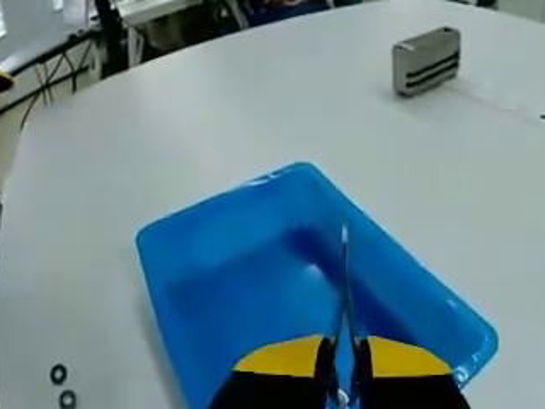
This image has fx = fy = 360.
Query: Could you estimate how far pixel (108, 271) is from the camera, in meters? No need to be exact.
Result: Approximately 0.26 meters
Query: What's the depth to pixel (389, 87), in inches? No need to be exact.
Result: Approximately 17 inches
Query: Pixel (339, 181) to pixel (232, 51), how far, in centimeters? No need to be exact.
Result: Approximately 46 centimeters
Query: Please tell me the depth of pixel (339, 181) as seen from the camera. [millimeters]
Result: Approximately 297 millimeters
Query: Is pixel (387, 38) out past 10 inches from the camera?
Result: Yes
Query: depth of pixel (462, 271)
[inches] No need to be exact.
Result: Approximately 8 inches
